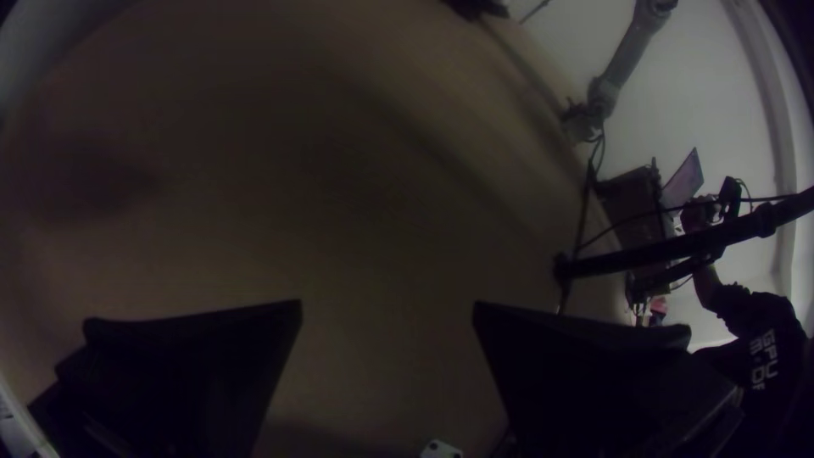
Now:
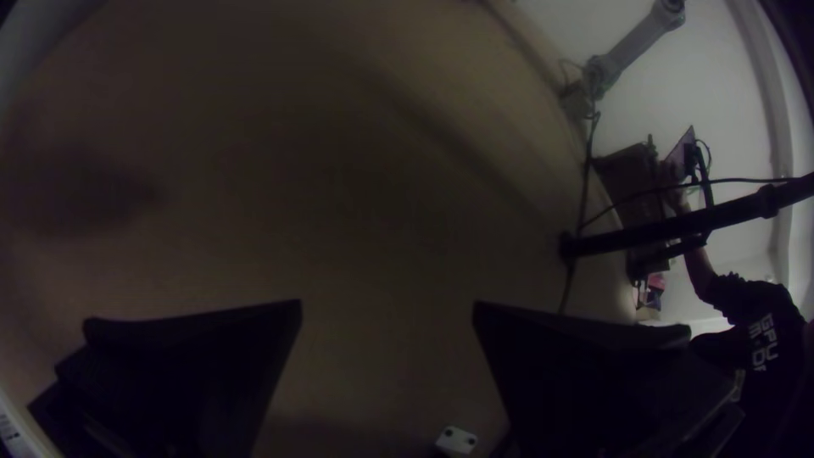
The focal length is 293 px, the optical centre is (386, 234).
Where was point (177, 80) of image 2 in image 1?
[189, 92]
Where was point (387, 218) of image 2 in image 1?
[383, 235]
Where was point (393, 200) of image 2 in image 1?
[389, 218]
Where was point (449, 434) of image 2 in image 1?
[434, 448]
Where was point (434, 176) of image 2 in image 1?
[430, 196]
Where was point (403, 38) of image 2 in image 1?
[406, 61]
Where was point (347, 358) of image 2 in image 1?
[337, 366]
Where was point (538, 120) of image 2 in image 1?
[537, 143]
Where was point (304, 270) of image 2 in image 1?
[301, 280]
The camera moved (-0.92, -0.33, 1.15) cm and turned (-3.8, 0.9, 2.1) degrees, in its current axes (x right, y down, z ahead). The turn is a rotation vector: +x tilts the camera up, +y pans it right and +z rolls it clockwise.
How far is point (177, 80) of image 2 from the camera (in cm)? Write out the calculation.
Same point in image 1: (189, 92)
Lens distortion: too large to triangulate
Estimated depth ≈ 19.5 cm
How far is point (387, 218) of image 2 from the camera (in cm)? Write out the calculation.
Same point in image 1: (383, 235)
Lens distortion: small
With the camera's turn undone = (383, 235) rotated by (3.8, -0.9, -2.1) degrees = (378, 216)
Parallax in x = 378 - 387 = -9 px, too small to triangulate
Estimated depth ≈ 26.2 cm
